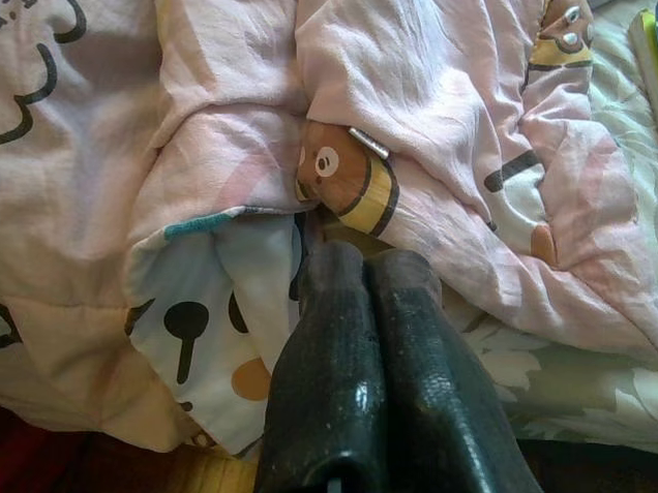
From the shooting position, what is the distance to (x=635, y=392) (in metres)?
0.229

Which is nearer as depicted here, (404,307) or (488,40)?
(404,307)

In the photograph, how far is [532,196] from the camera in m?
0.233

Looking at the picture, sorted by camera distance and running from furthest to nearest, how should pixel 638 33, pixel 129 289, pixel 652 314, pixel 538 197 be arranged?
pixel 638 33 → pixel 538 197 → pixel 652 314 → pixel 129 289

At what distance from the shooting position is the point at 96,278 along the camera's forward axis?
20.8 centimetres

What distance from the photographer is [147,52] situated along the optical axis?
0.237 m

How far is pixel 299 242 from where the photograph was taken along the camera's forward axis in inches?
8.42

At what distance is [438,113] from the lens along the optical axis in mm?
207

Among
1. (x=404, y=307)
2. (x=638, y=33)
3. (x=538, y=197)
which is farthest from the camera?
(x=638, y=33)

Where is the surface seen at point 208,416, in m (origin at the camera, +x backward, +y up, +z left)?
(-0.203, -0.083, 0.059)

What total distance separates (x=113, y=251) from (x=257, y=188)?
9.0 cm

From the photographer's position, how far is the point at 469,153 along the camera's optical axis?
0.703ft

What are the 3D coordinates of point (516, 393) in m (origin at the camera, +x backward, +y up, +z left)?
(-0.237, -0.084, -0.107)

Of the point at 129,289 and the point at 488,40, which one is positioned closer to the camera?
the point at 129,289

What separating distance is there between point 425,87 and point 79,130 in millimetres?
180

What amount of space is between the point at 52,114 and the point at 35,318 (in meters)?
0.109

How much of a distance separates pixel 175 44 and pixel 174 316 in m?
0.117

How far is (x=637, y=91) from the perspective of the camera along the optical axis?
28.8 cm

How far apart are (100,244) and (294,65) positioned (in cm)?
12.8

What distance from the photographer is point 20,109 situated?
205mm

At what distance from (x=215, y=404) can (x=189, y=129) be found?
0.427 feet

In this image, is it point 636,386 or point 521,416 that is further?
point 521,416

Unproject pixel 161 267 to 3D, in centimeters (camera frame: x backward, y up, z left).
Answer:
(-16.6, -0.8, 6.7)
